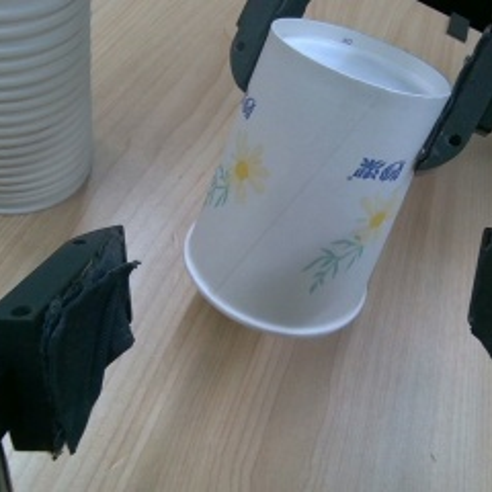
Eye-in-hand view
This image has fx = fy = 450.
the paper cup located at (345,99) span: 9 centimetres
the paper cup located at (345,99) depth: 10 centimetres
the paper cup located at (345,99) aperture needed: 5 centimetres
